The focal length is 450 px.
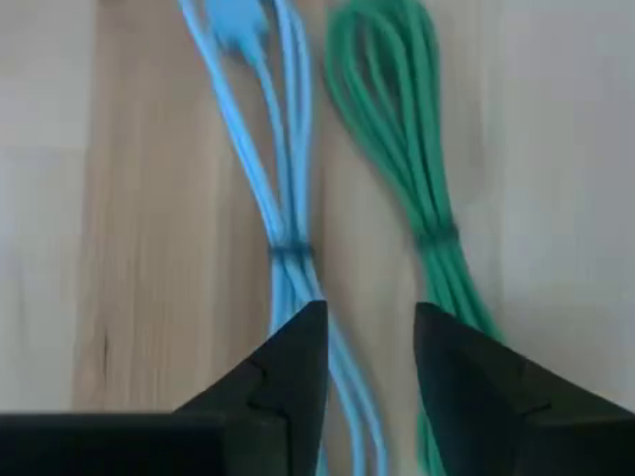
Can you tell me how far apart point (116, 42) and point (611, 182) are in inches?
6.12

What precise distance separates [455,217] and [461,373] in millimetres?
66

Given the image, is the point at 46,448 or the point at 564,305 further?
the point at 564,305

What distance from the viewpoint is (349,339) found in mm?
133

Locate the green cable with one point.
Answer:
[419,169]

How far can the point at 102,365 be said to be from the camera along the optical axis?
138 millimetres

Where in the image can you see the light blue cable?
(278, 197)

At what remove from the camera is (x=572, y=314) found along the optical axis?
0.423 ft

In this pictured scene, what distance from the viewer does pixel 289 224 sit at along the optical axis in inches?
5.23

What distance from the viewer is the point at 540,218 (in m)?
0.131

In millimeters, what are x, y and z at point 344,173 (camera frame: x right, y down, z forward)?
(8, -19, 135)

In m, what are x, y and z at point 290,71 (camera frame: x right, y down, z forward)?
(-0.008, -0.048, 0.133)

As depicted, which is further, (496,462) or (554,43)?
(554,43)

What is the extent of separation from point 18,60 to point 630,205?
19.1cm

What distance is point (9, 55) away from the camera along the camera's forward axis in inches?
5.71

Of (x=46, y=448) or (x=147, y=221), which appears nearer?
(x=46, y=448)

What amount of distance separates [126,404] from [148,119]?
86mm

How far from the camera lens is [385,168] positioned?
128 millimetres

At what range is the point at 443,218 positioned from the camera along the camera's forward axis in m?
0.126
